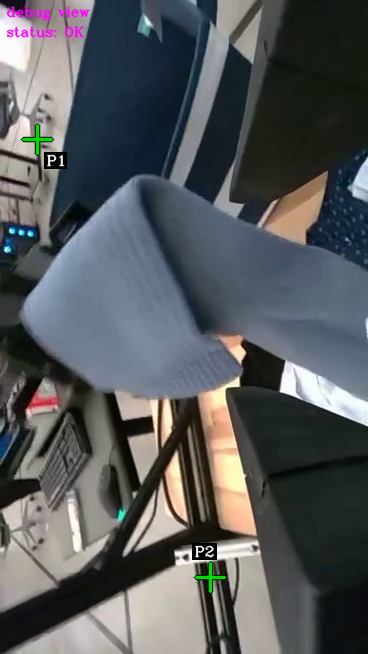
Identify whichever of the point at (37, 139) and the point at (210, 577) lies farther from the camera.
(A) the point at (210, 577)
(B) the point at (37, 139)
B
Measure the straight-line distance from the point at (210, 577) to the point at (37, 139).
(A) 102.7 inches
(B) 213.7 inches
B
